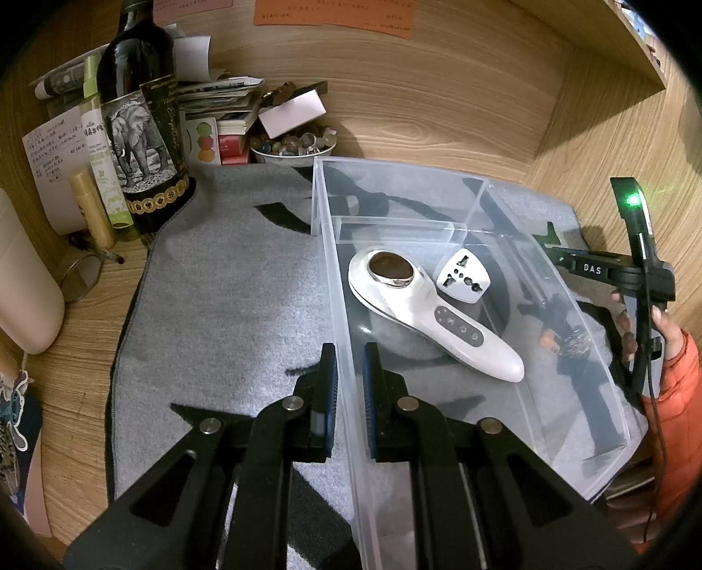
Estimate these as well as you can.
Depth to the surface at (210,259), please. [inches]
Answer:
8.2 in
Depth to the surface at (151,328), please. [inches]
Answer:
6.3 in
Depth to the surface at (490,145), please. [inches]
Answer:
15.5 in
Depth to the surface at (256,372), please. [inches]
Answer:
6.2 in
